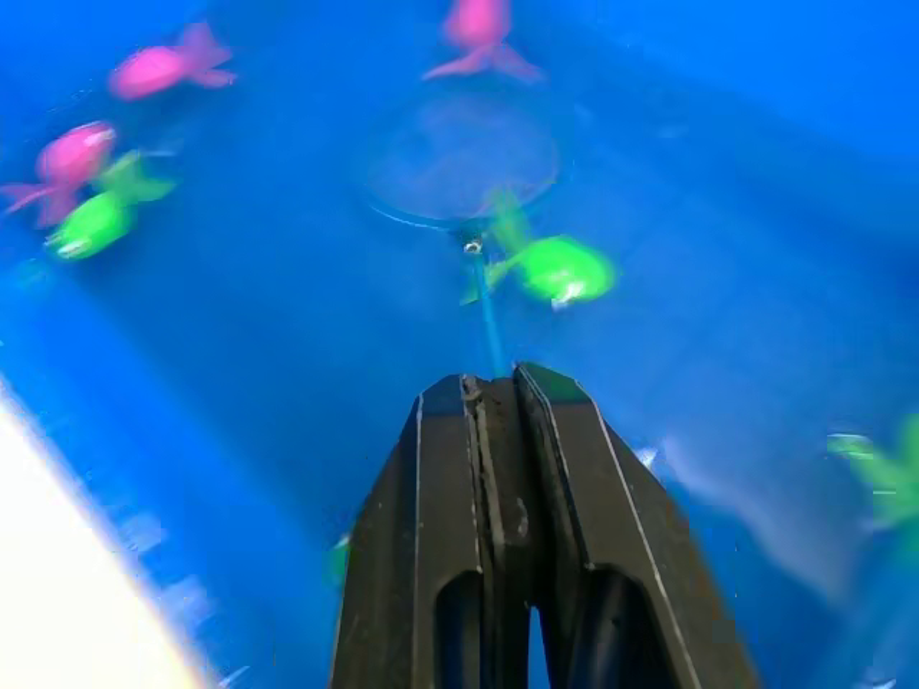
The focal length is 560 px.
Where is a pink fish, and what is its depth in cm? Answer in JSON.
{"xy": [151, 71], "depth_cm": 20.3}
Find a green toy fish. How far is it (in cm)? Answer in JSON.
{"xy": [563, 272], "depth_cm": 17.0}
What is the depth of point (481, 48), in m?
0.205
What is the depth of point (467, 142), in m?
0.193
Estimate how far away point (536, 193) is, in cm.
18.3
